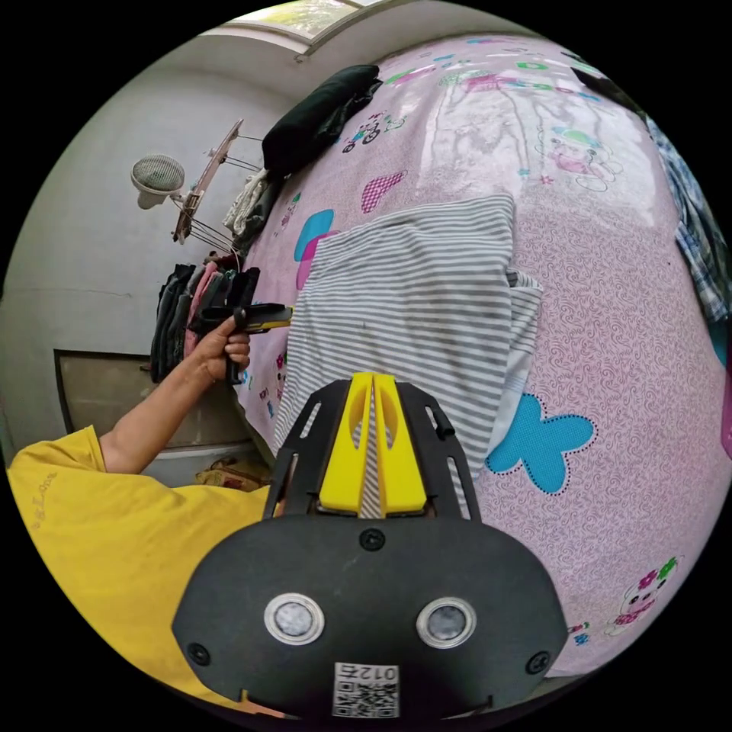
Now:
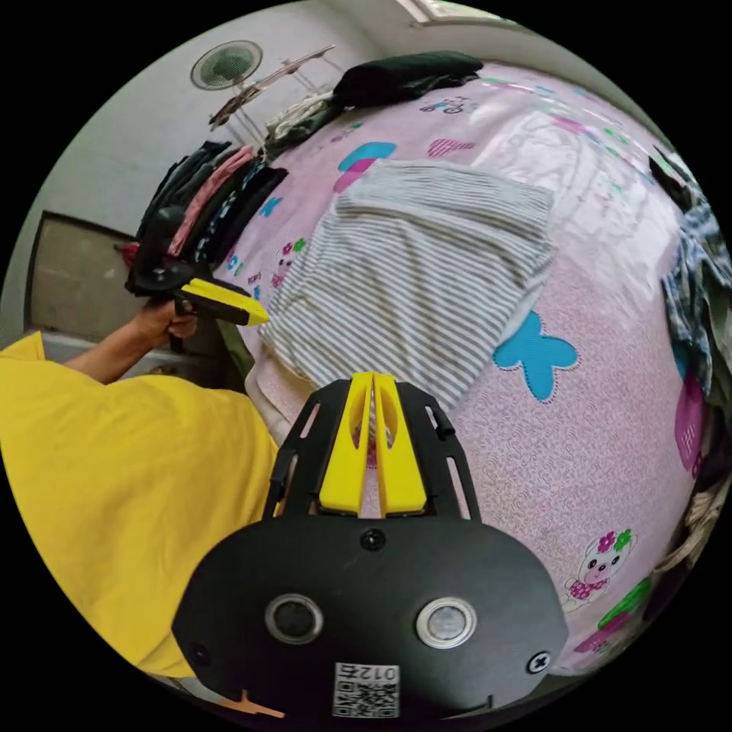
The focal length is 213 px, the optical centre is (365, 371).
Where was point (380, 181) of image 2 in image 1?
[328, 268]
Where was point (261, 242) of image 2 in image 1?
[258, 356]
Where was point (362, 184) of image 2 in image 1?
[315, 279]
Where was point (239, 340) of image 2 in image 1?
[270, 453]
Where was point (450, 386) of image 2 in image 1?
hidden
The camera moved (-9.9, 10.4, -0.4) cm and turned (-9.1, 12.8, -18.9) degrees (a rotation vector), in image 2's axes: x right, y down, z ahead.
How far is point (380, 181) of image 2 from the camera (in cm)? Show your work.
Match in image 1: (328, 268)
Lens distortion: too large to triangulate
Depth by eye ≈ 30.6 cm
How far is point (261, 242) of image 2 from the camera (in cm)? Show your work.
Match in image 1: (258, 356)
Lens distortion: too large to triangulate
Depth by eye ≈ 49.4 cm
